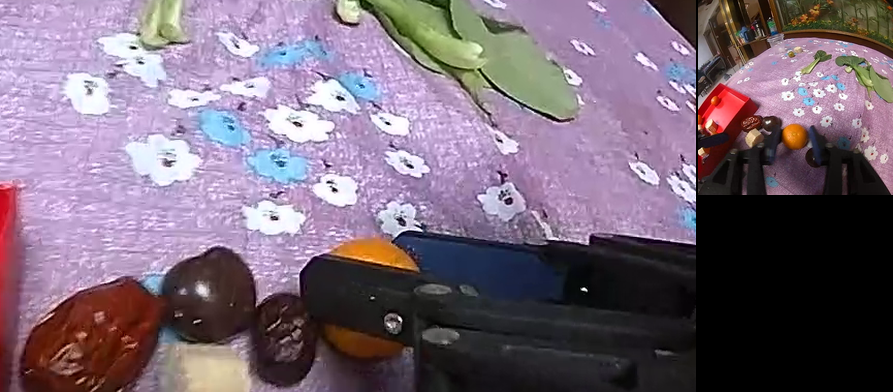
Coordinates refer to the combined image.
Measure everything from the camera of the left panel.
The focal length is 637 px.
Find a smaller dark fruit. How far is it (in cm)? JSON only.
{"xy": [284, 339], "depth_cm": 17.5}
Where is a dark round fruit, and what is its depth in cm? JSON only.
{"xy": [209, 293], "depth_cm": 17.3}
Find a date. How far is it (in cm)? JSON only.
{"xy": [93, 350], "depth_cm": 15.2}
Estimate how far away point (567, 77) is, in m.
0.375
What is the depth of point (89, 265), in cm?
19.2
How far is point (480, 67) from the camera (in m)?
0.329
